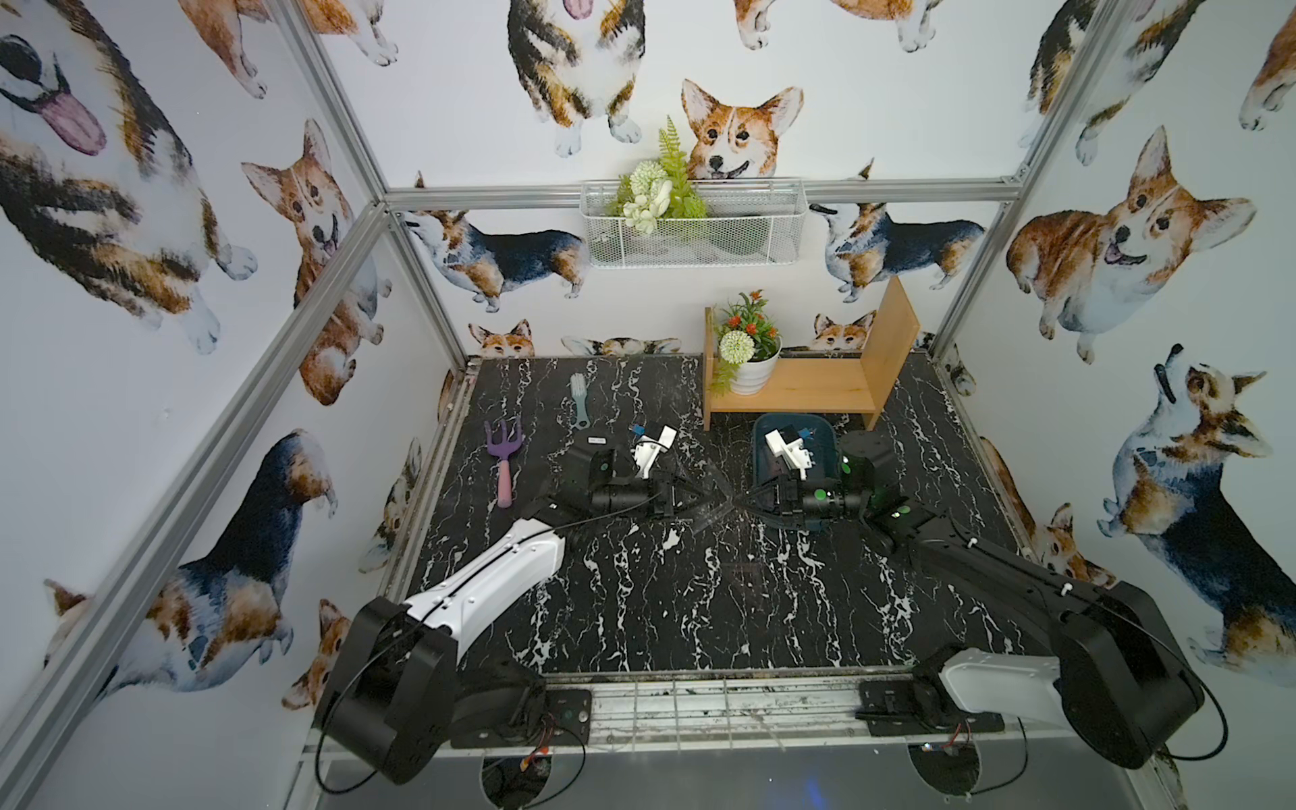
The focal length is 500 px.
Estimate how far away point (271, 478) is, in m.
0.682
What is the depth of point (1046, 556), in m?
0.946
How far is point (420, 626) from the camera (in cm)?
44.4
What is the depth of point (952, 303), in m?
1.171
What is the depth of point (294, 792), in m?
0.703
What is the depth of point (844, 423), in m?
1.108
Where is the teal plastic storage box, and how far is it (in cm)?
(817, 429), 101.9 cm
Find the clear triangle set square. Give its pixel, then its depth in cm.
(733, 506), 98.1 cm
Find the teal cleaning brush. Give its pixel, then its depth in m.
(578, 385), 1.174 m
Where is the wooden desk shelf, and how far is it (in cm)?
(865, 384), 109.1 cm
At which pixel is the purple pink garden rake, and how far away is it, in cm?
(505, 447), 107.1 cm
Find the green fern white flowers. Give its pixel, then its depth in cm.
(653, 192), 80.4 cm
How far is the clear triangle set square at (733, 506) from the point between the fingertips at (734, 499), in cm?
24.0
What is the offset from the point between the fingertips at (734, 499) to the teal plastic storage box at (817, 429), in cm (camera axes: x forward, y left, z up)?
26.8, -19.6, 8.7
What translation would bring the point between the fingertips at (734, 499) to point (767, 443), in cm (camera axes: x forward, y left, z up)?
2.2, -5.4, 8.0
